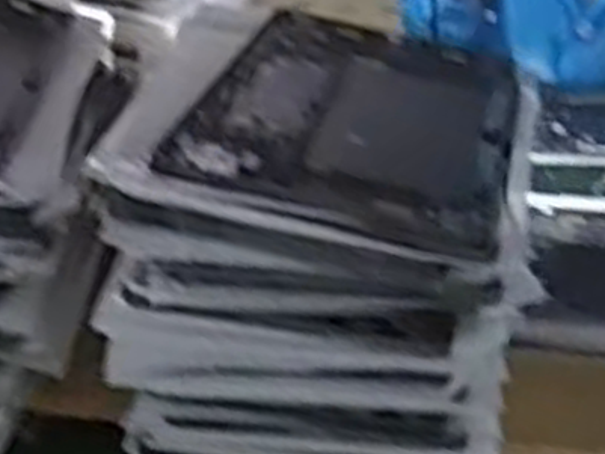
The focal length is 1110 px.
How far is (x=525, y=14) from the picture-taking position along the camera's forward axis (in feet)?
4.246

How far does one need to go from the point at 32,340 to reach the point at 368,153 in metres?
0.247

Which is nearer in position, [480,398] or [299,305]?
[299,305]

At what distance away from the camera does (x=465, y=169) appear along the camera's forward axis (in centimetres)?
58.2

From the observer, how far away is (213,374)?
0.601 meters

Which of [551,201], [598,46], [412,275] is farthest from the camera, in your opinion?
[598,46]

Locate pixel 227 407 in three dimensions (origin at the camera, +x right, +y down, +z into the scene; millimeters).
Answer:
(-41, 99, 625)

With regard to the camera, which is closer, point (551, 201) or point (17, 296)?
point (17, 296)

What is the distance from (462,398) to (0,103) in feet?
1.142

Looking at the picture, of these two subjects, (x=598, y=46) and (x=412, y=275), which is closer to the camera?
(x=412, y=275)

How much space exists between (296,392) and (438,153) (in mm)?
150

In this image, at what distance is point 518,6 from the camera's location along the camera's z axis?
1.291 m

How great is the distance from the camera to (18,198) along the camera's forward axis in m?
0.648

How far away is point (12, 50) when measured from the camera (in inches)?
30.83

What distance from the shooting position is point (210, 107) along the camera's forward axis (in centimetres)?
60.7

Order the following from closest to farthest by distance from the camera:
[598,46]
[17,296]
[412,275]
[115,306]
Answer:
[412,275]
[115,306]
[17,296]
[598,46]

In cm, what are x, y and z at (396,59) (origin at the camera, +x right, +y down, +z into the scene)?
(6.1, -10.8, 71.3)

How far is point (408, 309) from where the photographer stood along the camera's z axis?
54.5 cm

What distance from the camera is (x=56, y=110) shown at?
72.8cm

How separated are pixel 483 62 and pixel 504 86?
0.126 ft

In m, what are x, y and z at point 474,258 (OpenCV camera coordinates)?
(0.081, 0.015, 0.523)

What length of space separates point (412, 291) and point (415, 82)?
195 millimetres

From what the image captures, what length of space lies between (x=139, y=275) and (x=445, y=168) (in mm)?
167
